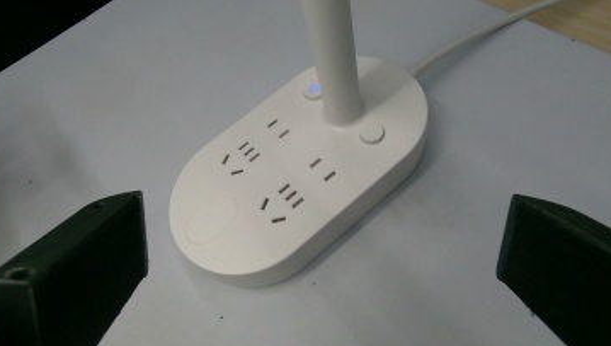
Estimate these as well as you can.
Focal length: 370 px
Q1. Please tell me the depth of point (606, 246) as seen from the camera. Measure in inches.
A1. approx. 3 in

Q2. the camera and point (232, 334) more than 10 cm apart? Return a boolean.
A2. true

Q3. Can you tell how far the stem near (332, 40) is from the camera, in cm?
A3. approx. 18 cm

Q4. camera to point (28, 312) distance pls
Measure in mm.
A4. approx. 55 mm

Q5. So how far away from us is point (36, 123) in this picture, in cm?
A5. approx. 34 cm

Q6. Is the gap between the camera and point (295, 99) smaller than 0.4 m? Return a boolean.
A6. true

